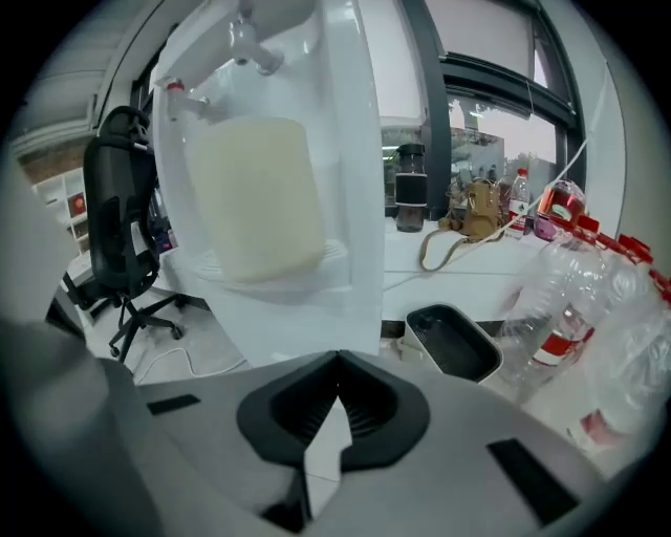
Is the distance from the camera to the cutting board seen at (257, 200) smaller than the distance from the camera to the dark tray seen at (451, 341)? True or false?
True.
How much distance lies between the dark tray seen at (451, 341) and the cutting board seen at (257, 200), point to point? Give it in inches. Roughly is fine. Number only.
21
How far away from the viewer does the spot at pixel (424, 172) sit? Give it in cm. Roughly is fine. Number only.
37
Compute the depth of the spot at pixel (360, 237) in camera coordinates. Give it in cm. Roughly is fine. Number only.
12
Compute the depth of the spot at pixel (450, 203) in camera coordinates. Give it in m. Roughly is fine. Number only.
0.49
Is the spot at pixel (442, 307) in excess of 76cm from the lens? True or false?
False.
